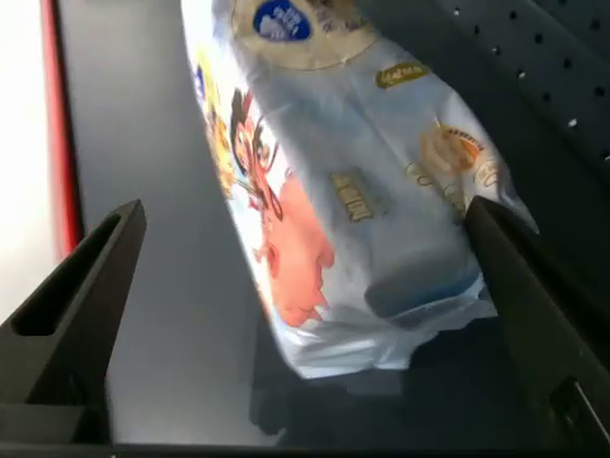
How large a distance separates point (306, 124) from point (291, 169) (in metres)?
0.015

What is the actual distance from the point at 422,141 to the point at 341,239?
1.70 inches

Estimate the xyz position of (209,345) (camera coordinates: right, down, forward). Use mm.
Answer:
(-44, 53, 187)

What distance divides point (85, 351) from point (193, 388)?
0.333 feet

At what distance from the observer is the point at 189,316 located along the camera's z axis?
193mm

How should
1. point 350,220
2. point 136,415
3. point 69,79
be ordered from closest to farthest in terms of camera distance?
point 350,220 → point 136,415 → point 69,79

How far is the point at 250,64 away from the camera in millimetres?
125

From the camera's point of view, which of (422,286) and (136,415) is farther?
(136,415)

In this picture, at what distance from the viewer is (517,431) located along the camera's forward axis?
17.0 centimetres

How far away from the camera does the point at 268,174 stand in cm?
12.4

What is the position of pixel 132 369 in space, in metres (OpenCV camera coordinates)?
(-0.078, 0.064, 0.182)

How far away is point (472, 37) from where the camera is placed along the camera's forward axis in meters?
0.299

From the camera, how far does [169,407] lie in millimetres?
174

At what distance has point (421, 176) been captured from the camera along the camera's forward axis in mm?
122

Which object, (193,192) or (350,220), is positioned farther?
(193,192)

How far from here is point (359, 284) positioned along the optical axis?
0.110 m

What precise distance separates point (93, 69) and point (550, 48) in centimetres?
29.1

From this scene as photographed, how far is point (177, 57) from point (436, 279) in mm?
239

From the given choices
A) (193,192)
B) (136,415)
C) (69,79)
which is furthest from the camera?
(69,79)

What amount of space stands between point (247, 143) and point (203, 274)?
0.314 ft

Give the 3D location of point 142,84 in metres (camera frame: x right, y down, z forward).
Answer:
(-0.107, -0.095, 0.265)

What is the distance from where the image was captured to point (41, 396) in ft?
0.219
